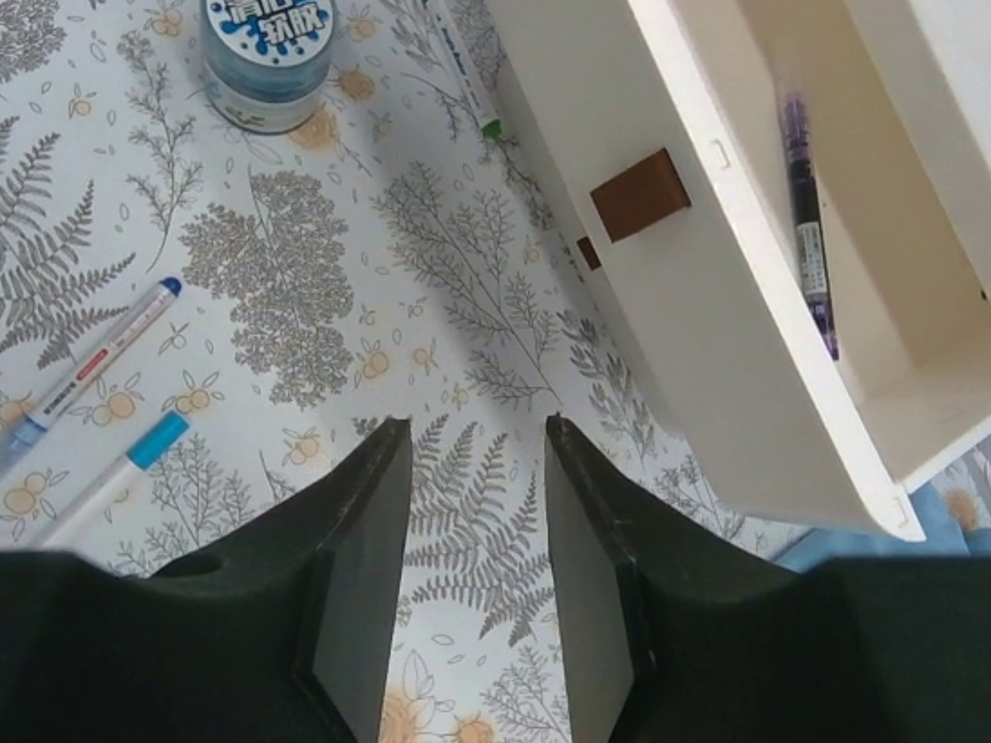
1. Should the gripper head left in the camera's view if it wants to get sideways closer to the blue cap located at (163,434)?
yes
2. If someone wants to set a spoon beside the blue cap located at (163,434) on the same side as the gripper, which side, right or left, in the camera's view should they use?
right
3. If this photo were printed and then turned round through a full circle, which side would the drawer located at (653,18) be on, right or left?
right
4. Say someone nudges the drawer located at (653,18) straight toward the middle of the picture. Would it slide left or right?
left
